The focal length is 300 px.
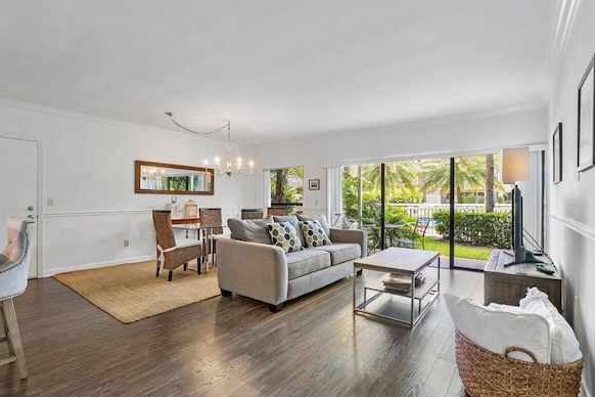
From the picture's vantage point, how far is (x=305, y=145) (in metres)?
6.52

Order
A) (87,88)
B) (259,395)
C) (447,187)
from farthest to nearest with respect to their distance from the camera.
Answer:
(447,187), (87,88), (259,395)

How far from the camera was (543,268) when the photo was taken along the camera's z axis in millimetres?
2433

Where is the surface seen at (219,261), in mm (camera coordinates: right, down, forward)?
(-889, 717, 3395)

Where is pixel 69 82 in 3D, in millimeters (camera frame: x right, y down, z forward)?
(-2562, -1297, 3370)

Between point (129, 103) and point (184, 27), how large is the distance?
2.30 m

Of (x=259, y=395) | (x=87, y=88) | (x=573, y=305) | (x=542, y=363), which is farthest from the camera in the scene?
(x=87, y=88)

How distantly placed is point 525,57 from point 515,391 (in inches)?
112

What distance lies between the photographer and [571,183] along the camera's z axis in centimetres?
217

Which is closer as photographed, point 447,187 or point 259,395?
point 259,395

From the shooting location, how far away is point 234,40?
2508mm

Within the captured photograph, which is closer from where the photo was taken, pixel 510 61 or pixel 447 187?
pixel 510 61

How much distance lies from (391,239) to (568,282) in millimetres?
3511

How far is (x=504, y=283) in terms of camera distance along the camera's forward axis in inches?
92.9

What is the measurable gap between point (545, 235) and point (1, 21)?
6076 millimetres

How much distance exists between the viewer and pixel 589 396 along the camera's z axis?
1568 millimetres

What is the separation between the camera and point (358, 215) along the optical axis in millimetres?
6047

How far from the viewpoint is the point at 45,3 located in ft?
6.67

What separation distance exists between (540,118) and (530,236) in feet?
5.34

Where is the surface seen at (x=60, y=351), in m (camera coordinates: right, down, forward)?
(-1.75, 1.13, 2.19)

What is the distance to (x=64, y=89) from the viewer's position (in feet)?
11.8

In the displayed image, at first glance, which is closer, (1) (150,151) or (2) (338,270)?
(2) (338,270)

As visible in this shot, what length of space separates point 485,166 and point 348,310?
364 cm
